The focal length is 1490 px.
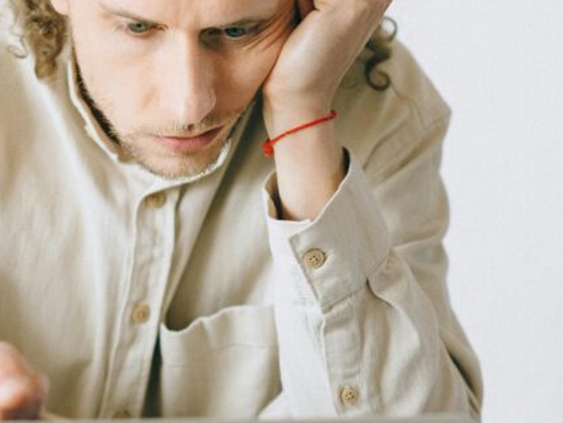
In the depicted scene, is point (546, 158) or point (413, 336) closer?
point (413, 336)

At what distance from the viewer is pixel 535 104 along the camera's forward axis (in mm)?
2322

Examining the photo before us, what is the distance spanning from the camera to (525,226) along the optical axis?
2.35 m

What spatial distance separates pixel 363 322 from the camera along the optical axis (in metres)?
1.32

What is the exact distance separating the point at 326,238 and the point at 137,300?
0.82 feet

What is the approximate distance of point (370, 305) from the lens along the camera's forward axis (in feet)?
4.35

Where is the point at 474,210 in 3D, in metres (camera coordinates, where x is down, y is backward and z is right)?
(0.00, -2.34, 0.30)

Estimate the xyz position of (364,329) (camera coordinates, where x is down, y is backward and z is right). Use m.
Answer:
(0.10, -1.32, 0.07)

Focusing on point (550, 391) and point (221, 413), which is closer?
point (221, 413)

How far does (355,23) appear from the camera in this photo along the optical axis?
1.35 m

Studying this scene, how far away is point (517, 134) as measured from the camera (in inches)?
91.6

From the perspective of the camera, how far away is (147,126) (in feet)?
4.34

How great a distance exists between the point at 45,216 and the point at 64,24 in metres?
0.19

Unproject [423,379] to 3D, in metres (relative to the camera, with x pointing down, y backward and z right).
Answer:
(0.15, -1.35, 0.13)

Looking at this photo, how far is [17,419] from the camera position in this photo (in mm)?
839

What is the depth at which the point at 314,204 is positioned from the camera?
130cm

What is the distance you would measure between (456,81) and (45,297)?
1.05 metres

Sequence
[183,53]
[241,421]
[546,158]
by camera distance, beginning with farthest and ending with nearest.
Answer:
1. [546,158]
2. [183,53]
3. [241,421]

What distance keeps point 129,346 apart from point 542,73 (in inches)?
42.9

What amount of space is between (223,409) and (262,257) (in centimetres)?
16

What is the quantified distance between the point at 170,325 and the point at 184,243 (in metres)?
0.09

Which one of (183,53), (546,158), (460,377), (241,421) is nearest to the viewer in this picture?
(241,421)
